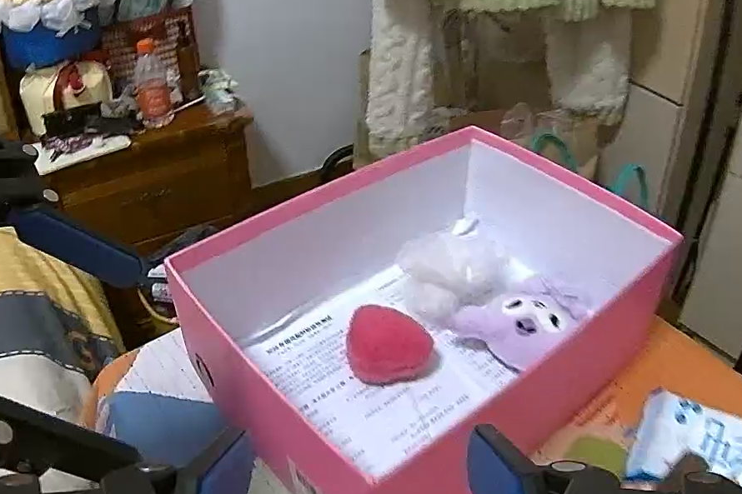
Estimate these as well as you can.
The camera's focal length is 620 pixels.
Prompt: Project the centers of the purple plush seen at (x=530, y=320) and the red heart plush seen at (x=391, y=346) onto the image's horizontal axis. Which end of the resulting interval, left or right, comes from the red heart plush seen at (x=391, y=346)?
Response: left

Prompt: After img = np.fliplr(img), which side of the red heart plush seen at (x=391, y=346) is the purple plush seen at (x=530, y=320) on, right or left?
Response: left

